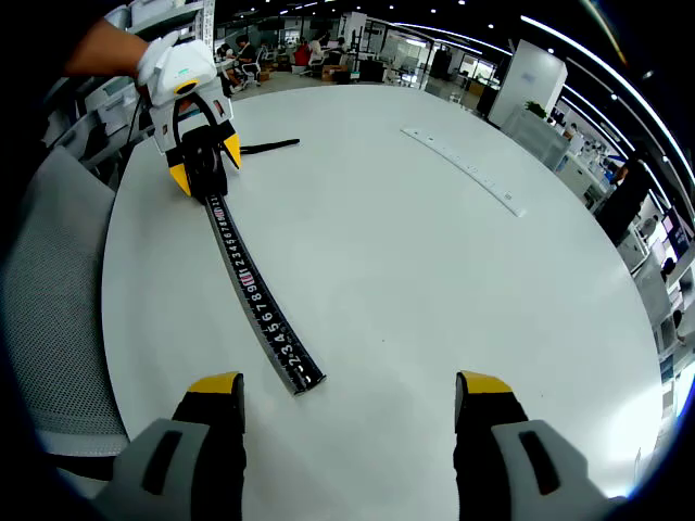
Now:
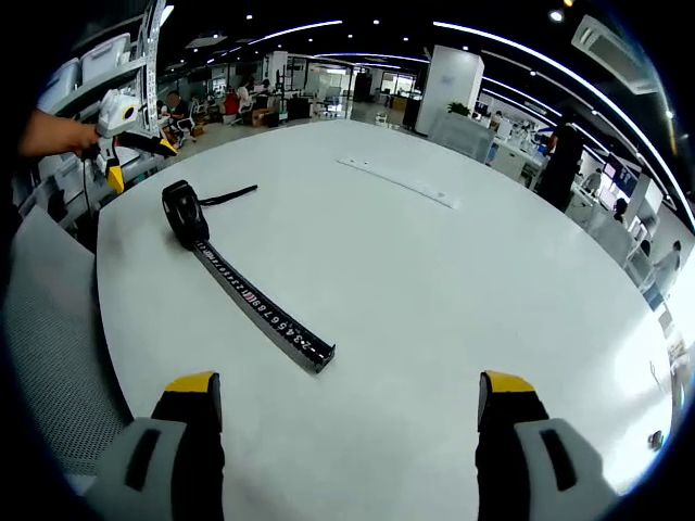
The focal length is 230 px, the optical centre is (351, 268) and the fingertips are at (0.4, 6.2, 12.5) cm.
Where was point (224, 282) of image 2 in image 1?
[224, 253]
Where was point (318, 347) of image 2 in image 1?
[307, 368]
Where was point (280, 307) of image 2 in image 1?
[277, 302]
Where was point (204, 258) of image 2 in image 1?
[213, 218]
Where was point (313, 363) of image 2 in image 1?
[295, 385]
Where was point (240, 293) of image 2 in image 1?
[237, 272]
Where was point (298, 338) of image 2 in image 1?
[287, 348]
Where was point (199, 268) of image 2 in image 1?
[207, 228]
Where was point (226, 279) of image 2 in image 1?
[227, 250]
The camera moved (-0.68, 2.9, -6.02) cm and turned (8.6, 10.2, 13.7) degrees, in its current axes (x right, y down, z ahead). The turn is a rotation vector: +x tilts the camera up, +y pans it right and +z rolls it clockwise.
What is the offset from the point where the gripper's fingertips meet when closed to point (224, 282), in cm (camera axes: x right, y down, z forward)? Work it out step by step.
Same point in image 1: (224, 253)
Lens distortion: large, but it has little effect on this depth
Without the rotation = (224, 253) rotated by (-8.6, -10.2, -13.7) degrees = (167, 328)
Disparity in x = 167 - 224 = -57 px
Pixels from centre = 167 - 351 = -184 px
Depth = (focal length * move right - pixels from centre * move ahead) / disparity = (230 * (-0.68) - (-184) * (-6.02)) / (-57) = (-156.4 - 1107.68) / (-57) = -1264.08 / (-57) = 22.2 cm
Right of the camera ~ -13.7 cm
Down from the camera ~ 1.6 cm
From the fingertips = (right, down, depth) - fingertips = (-13.7, 1.6, 22.2) - (0.4, 6.2, 12.5) = (-14.1, -4.6, 9.7) cm
Between the fingers? no
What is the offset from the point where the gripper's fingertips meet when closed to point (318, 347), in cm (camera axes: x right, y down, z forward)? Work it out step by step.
Same point in image 1: (307, 368)
Lens distortion: small
Without the rotation = (307, 368) rotated by (-8.6, -10.2, -13.7) degrees = (290, 432)
Disparity in y = 432 - 347 = 85 px
Pixels from centre = 432 - 268 = 164 px
Depth = (focal length * move down - pixels from centre * move ahead) / disparity = (230 * 2.9 - 164 * (-6.02)) / 85 = (667 - (-987.28)) / 85 = 1654.28 / 85 = 19.5 cm
Right of the camera ~ -2.9 cm
Down from the camera ~ 7.0 cm
From the fingertips = (right, down, depth) - fingertips = (-2.9, 7.0, 19.5) - (0.4, 6.2, 12.5) = (-3.3, 0.8, 7.0) cm
Between the fingers? no
